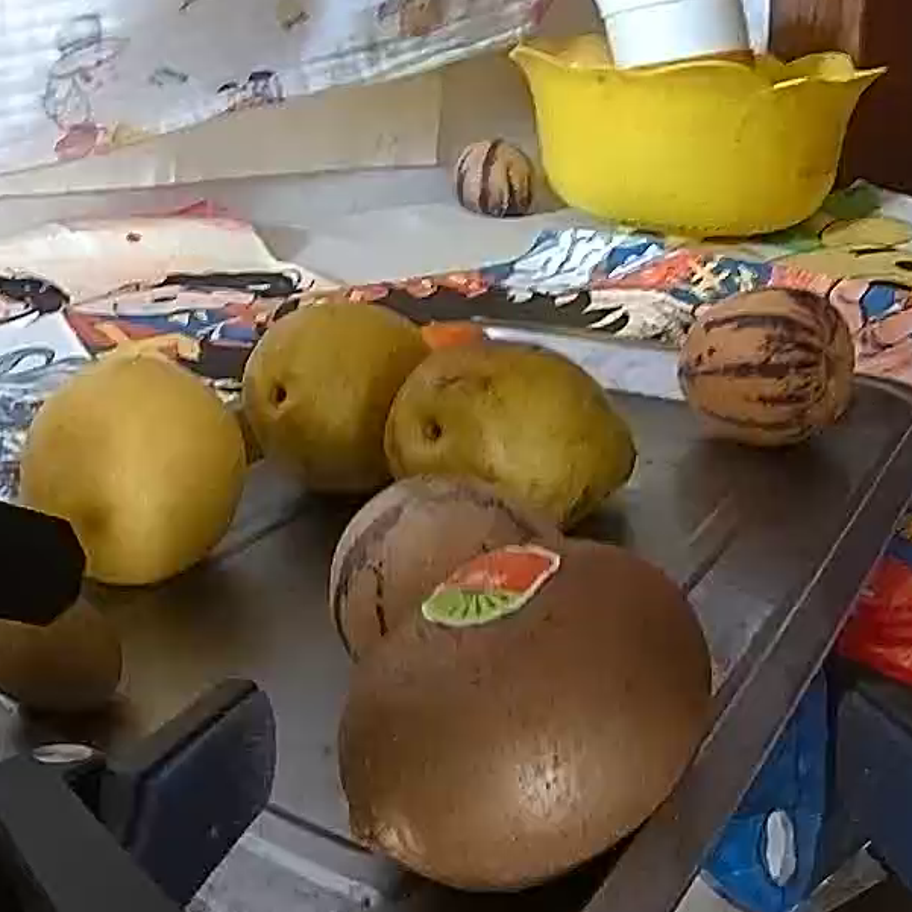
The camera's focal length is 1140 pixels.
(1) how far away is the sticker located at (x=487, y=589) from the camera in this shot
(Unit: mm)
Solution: It's 165 mm away.
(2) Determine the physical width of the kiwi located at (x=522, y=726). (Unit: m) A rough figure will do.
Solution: My estimate is 0.06 m.
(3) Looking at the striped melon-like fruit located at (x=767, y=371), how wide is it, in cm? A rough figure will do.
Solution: Approximately 5 cm.
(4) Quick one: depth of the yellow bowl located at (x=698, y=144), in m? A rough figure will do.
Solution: It's 0.57 m away.
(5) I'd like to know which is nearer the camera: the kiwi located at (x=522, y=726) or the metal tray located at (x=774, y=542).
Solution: It looks like the kiwi is nearer.
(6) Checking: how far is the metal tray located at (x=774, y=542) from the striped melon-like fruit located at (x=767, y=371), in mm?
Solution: It comes to 57 mm.
